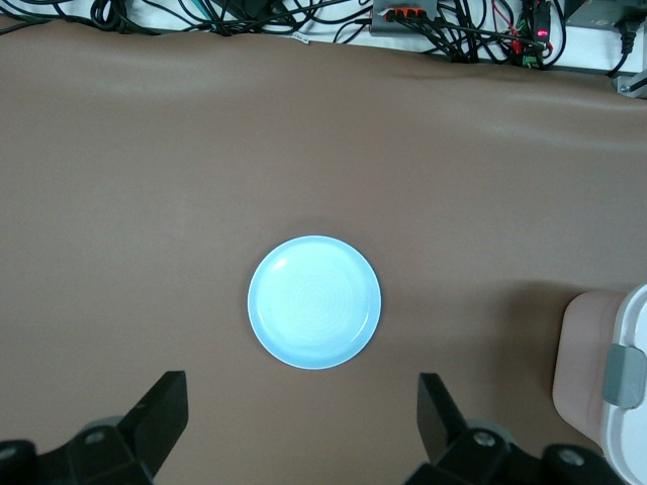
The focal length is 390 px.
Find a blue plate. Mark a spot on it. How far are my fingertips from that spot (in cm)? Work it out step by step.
Where the fingertips would meet: at (302, 394), depth: about 16.4 cm
Blue plate: at (313, 301), depth: about 56.0 cm
Forward = object depth - fingertip depth = 56.0 - 16.4 = 39.6 cm
Right of the fingertips: about -0.8 cm
Down from the fingertips: about 1.6 cm
Straight-line distance = sqrt(forward^2 + right^2 + down^2) = sqrt(39.6^2 + (-0.8)^2 + 1.6^2) = 39.6 cm
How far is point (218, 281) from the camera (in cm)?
56.1
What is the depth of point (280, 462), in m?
0.550
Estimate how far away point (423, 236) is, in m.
0.579
